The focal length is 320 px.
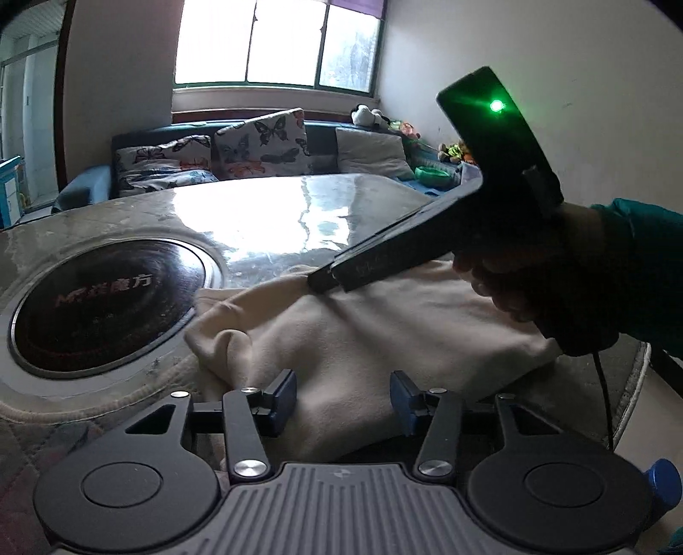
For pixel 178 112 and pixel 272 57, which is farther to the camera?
pixel 272 57

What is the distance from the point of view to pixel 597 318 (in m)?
0.139

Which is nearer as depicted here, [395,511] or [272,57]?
[395,511]

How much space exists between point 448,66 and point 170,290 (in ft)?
9.237

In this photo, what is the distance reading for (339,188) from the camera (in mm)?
592

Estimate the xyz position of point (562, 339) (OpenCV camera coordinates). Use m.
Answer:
(0.130, 0.023, 0.160)

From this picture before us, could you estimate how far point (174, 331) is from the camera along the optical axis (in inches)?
8.64

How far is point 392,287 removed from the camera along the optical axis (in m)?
0.268

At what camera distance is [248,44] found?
6.608 feet

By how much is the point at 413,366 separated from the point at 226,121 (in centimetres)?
219.7

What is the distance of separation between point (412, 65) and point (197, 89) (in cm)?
192.1

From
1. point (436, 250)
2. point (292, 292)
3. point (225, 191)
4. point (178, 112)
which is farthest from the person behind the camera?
point (178, 112)

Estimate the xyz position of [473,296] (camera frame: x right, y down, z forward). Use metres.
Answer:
(0.111, -0.004, 0.264)

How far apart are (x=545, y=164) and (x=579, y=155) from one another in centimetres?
207.9

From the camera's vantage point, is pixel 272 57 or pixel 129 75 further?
pixel 272 57

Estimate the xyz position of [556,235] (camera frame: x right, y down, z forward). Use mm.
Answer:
(103, -33, 130)

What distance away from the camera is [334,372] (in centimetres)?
17.7

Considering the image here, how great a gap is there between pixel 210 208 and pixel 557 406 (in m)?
0.491

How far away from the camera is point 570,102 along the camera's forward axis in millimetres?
1343

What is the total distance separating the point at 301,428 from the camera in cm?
14.2

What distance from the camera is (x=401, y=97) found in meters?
2.573

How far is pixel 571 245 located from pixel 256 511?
0.168 m

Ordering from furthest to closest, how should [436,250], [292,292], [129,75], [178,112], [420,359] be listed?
[178,112] → [129,75] → [292,292] → [420,359] → [436,250]
